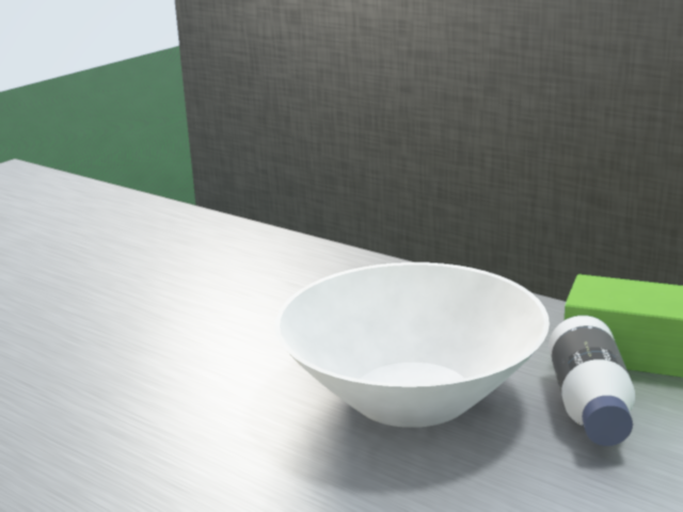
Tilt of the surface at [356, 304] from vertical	39 deg
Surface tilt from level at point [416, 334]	48 deg
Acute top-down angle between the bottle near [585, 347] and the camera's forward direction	4 deg
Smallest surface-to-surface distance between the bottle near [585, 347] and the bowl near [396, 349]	2.2 cm
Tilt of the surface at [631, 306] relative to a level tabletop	1 deg
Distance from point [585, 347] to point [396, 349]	14.9 cm
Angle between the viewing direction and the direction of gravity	67 deg
